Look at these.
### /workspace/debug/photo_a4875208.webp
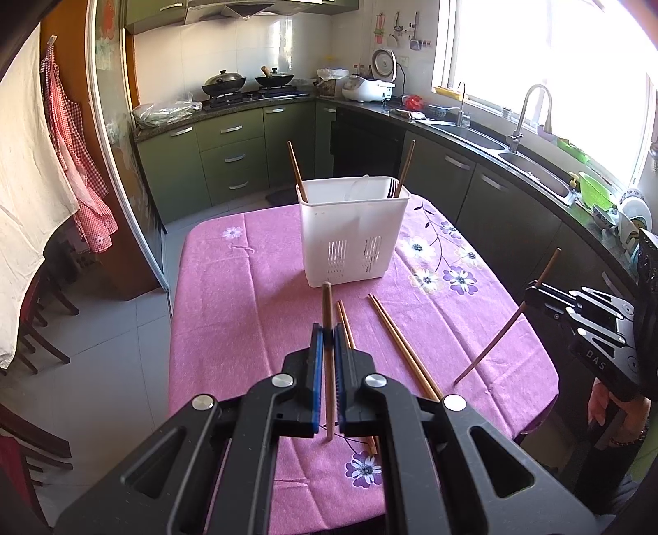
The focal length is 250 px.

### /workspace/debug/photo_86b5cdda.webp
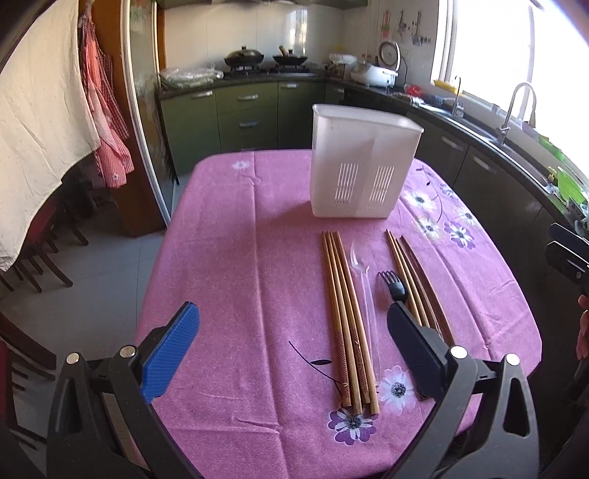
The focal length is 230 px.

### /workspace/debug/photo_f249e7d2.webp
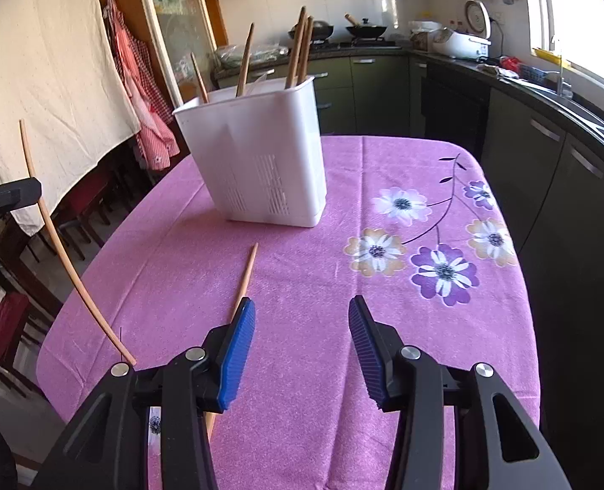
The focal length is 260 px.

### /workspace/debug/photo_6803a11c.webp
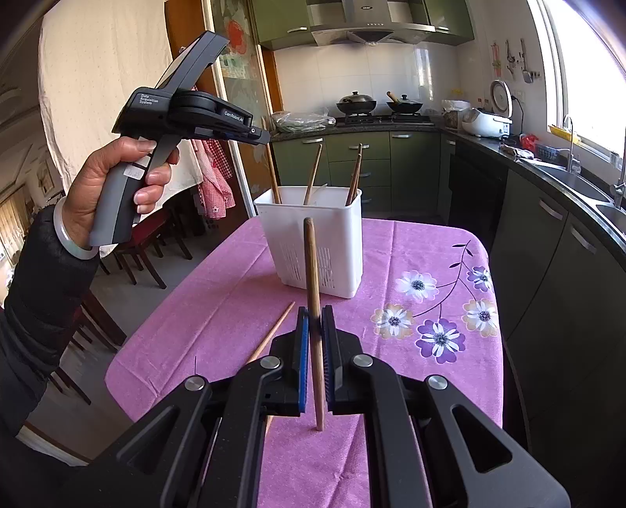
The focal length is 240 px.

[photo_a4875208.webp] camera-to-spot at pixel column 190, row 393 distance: 26.8 cm.
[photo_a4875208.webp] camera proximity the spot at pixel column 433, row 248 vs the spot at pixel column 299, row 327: The spot at pixel column 299, row 327.
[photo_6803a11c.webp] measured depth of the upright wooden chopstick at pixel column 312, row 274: 12.5 cm.
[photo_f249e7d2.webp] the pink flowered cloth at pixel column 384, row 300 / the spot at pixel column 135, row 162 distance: 235.0 cm.
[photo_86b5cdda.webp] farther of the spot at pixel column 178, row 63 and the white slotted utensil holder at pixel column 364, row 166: The spot at pixel column 178, row 63.
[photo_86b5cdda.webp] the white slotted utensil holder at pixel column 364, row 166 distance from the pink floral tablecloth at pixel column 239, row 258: 20.2 cm.
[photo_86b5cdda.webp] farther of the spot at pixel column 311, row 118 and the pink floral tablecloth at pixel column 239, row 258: The spot at pixel column 311, row 118.
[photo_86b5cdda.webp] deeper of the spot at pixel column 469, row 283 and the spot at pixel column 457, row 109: The spot at pixel column 457, row 109.
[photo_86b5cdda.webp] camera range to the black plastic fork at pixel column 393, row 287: 24.8 cm.
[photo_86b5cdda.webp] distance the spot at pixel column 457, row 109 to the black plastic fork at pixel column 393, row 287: 144.5 cm.
